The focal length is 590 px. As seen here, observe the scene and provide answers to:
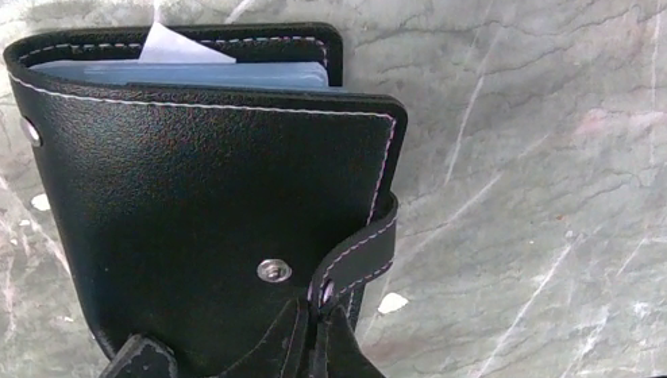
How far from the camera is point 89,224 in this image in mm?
138

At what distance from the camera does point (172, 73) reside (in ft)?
0.419

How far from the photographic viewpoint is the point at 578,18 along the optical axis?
138 millimetres

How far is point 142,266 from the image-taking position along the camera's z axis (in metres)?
0.149

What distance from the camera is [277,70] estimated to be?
131mm

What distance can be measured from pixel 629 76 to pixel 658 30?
0.040ft

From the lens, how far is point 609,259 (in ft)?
0.616

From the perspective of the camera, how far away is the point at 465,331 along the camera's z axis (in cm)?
20.3

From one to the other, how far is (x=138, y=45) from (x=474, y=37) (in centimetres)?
7.5

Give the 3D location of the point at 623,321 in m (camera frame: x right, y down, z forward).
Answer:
(0.106, 0.049, 0.209)

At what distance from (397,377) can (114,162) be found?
0.449ft

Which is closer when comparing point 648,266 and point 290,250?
point 290,250

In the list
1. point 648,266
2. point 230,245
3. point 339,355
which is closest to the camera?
point 339,355

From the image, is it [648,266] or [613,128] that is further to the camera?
[648,266]

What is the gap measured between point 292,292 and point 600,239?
9.8 cm

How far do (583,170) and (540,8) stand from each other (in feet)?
0.170

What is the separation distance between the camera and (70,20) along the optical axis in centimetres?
12.7

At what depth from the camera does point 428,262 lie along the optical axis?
181 mm

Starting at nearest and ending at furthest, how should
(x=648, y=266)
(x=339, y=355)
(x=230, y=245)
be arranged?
(x=339, y=355), (x=230, y=245), (x=648, y=266)

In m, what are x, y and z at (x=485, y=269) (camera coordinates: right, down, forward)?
(0.048, 0.026, 0.185)

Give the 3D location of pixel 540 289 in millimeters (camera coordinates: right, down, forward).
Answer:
(70, 34, 194)

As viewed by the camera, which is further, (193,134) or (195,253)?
(195,253)

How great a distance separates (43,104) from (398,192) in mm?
90
